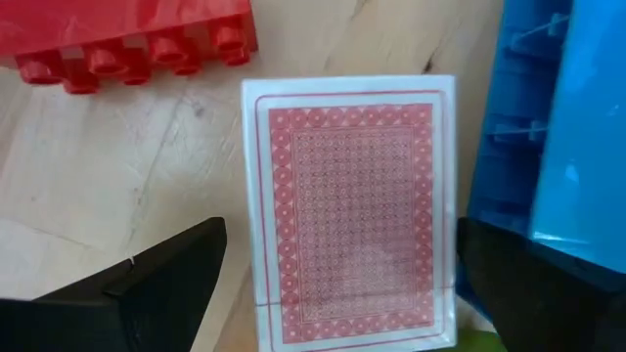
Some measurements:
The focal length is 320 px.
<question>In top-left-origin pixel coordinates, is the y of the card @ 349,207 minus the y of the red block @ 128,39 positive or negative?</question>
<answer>positive</answer>
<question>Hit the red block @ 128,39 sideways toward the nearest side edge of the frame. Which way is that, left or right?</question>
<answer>left</answer>
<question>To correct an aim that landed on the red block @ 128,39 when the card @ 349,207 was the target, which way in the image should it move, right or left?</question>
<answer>right</answer>
